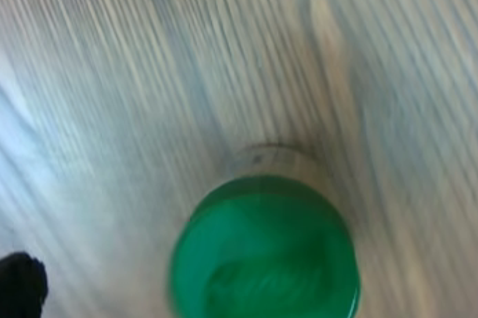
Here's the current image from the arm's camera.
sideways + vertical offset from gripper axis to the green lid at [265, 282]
left: 0.1 in and down: 1.5 in
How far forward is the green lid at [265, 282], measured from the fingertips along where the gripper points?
about 1.4 in
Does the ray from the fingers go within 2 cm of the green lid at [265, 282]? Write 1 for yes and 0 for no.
0
